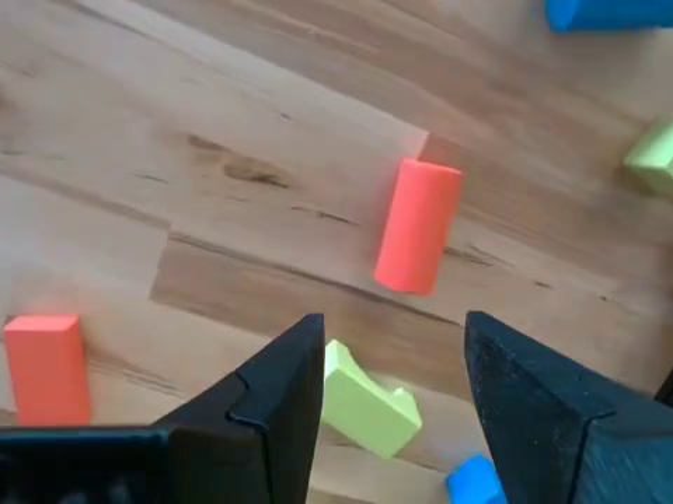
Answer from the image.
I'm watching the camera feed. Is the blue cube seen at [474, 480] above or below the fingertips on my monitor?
Below.
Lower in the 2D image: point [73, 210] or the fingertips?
The fingertips.
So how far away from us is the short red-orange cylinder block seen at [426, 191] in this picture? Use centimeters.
Approximately 21 cm.
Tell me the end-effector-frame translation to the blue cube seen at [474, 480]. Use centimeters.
Right 6 cm; down 17 cm; forward 11 cm.
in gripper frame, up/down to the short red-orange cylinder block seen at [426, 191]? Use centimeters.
Up 1 cm.
